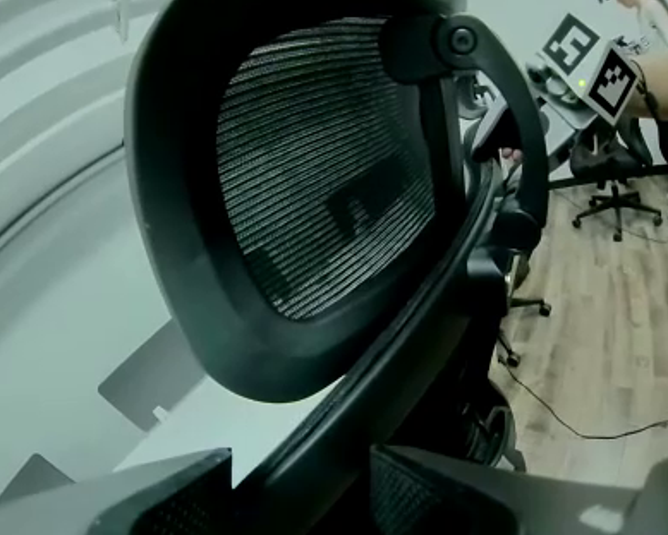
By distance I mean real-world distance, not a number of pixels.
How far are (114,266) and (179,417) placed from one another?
27.15 inches

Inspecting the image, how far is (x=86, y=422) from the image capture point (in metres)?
0.64

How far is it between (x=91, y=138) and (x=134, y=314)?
2.484ft

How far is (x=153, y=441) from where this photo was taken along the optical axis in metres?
0.57

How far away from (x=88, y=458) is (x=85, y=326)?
1.943 feet

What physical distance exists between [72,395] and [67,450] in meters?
0.26

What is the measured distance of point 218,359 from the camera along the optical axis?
9.2cm

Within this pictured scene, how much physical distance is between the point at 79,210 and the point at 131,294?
43.2 centimetres

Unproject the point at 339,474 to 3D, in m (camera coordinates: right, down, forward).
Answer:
(0.005, 0.081, 0.082)

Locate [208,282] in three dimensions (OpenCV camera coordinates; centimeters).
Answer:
(-4.9, 0.4, 9.4)

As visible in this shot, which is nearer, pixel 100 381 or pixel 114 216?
pixel 100 381

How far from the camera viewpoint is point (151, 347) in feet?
2.24

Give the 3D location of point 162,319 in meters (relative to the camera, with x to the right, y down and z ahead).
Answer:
(-0.736, 0.201, 0.948)

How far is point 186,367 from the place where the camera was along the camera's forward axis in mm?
743

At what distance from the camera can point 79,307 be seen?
73.4 cm

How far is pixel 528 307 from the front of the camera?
4.179ft

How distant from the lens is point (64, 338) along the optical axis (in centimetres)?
66.8

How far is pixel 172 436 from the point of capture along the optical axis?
56.2 cm

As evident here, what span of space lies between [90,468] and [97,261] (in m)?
0.92

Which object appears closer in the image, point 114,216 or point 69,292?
point 69,292
